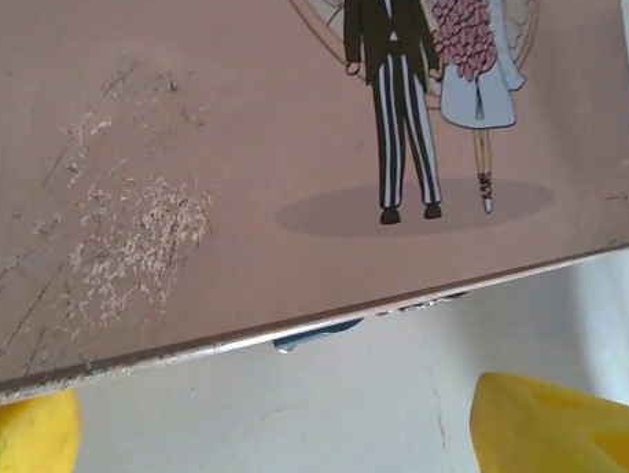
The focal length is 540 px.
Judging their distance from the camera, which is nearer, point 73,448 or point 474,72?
point 73,448

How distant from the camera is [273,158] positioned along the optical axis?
100 mm

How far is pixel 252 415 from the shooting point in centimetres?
19.9

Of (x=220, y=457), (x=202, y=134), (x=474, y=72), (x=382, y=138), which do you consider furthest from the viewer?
(x=220, y=457)

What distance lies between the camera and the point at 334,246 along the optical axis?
0.109 meters

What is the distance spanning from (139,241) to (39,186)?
1.7 cm

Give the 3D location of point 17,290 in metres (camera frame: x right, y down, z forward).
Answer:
(-0.040, 0.007, 0.069)

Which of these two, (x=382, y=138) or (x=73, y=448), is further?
(x=382, y=138)

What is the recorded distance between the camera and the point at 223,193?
92 mm

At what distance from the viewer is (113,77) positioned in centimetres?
7.9

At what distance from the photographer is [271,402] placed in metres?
0.204

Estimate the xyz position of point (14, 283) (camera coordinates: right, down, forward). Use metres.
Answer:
(-0.040, 0.006, 0.069)

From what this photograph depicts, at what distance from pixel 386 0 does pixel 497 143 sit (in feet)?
0.171

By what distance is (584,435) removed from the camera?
7.3 cm

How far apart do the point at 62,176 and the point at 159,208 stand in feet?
0.052

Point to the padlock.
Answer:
[320, 332]

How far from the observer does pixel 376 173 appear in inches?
4.67

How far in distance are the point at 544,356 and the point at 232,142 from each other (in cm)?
29.9
